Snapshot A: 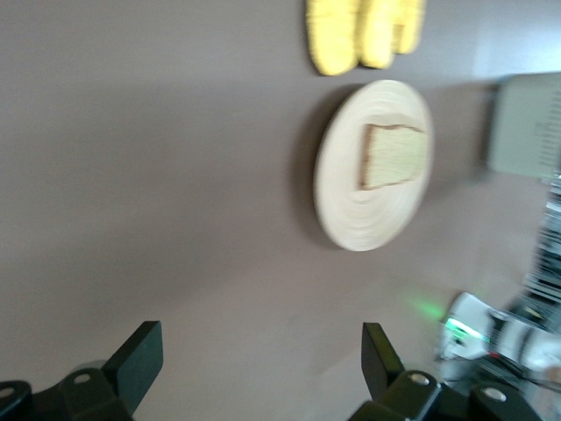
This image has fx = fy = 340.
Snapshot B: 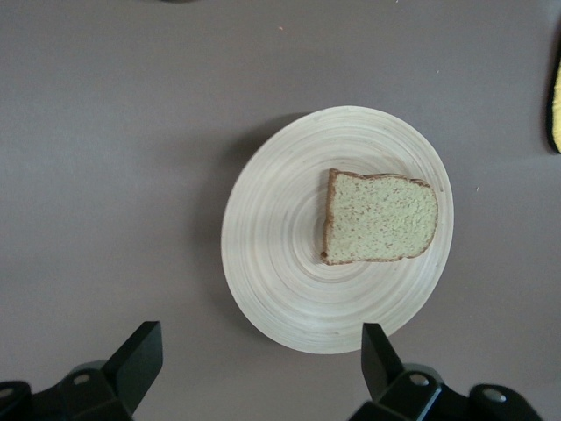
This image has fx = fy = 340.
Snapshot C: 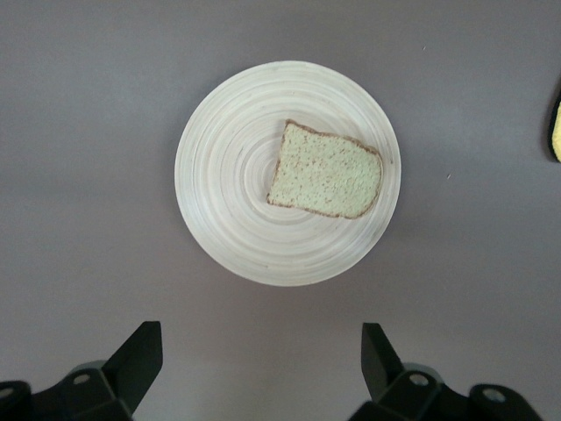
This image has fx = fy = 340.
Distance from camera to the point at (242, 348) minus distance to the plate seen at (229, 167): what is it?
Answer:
approx. 0.092m
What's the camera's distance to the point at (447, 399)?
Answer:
approx. 0.101m
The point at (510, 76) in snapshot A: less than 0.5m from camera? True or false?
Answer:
false
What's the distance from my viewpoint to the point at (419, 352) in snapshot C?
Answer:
approx. 0.576m
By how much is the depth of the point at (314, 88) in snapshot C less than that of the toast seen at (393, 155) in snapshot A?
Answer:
0.183m
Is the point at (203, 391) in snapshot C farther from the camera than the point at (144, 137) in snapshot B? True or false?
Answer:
true
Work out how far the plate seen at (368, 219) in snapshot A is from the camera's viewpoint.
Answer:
approx. 0.647m
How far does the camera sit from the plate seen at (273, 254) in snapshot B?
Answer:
approx. 0.407m
